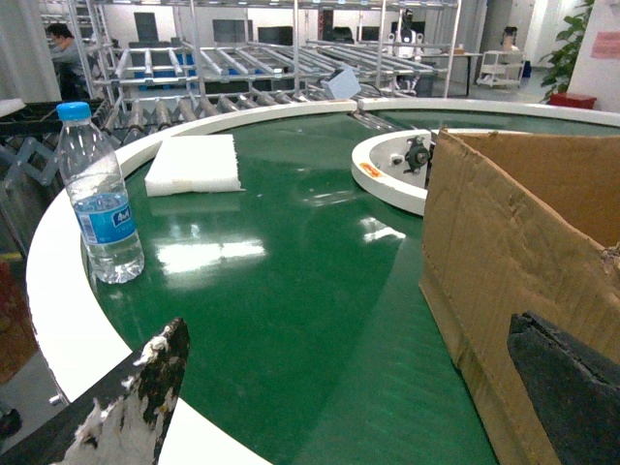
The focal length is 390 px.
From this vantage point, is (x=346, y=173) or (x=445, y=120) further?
(x=445, y=120)

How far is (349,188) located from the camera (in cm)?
79.5

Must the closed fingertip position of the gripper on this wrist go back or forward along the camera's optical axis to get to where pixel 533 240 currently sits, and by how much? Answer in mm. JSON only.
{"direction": "forward", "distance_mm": 141}

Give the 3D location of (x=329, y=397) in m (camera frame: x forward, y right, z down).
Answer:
(0.355, 0.010, 0.141)

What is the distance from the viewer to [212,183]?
75.7 cm

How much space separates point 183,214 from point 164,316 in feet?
0.91

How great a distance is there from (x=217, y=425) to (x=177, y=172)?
1.800ft

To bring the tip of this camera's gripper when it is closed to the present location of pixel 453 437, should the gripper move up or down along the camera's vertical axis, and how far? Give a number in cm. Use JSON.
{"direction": "down", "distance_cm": 13.8}

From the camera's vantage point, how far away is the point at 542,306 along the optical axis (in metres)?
0.23

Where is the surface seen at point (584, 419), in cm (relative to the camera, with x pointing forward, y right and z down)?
(7.9, 5.4, 3.6)

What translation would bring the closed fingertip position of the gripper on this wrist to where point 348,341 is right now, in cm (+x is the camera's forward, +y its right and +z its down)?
(31.6, 2.2, 8.3)

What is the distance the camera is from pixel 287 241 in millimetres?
606

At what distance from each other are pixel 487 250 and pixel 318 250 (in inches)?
12.26

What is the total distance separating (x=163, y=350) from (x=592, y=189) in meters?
0.50

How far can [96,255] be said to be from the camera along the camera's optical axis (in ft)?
1.57

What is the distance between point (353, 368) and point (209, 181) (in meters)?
0.51

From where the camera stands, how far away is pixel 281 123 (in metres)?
1.27

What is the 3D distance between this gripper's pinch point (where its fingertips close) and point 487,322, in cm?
24.0

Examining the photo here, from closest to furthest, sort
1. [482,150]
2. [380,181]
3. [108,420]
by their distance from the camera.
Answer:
[108,420] < [482,150] < [380,181]

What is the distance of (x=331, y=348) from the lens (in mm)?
409

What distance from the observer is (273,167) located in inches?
35.42

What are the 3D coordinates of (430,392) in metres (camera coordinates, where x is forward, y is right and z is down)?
(0.359, 0.102, 0.139)

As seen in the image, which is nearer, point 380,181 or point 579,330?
point 579,330

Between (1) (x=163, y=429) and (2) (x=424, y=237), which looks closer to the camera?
(1) (x=163, y=429)

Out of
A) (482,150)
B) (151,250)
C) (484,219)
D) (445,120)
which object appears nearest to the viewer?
(484,219)

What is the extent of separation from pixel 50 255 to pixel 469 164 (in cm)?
48.4

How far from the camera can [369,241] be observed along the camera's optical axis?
0.61 metres
